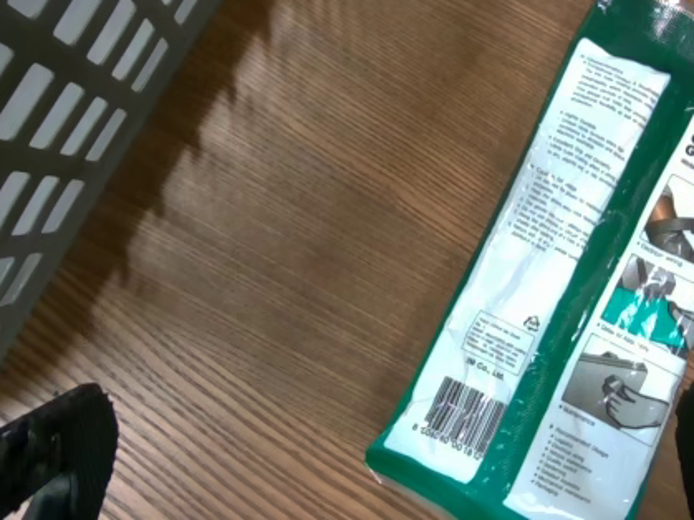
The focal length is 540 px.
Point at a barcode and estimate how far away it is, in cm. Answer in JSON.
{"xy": [464, 414], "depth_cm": 26.8}
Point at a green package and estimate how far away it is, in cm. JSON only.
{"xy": [519, 438], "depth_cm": 27.0}
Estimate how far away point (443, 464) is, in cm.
26.7
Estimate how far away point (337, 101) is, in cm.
29.2
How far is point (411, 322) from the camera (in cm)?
28.6
